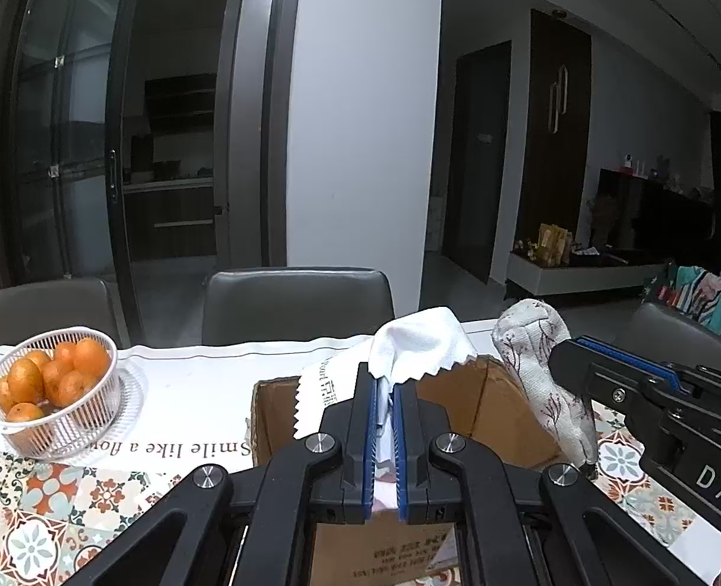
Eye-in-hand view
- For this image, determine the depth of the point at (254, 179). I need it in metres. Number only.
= 1.4
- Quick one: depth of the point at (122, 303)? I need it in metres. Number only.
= 1.4
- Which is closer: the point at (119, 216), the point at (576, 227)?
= point at (119, 216)
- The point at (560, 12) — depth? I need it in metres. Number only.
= 1.7
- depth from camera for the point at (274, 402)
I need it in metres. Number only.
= 0.3
